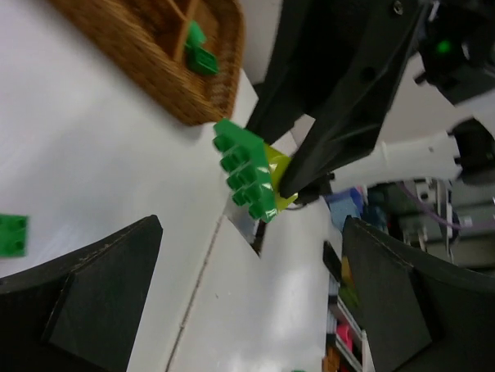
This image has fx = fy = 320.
[request] To tow the small green brick at 13,224 further from the centre of the photo, which side of it should the rope be tied to, right or left?
[reply] left
[request] If only the left half of the picture were kept, would the part of the wicker tray at 146,20 be cropped out?
[reply] no
